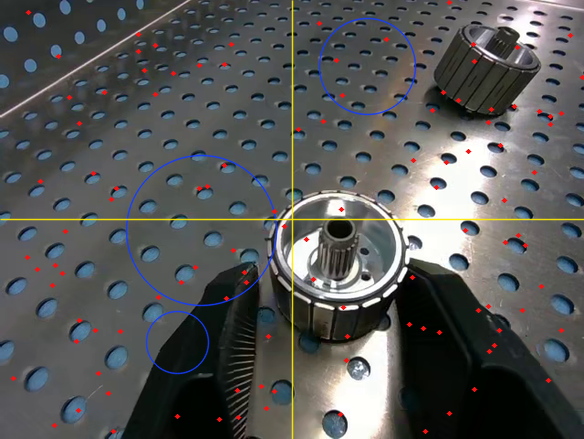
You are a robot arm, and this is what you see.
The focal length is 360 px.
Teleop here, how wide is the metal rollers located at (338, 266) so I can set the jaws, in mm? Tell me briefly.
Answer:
My estimate is 36 mm.
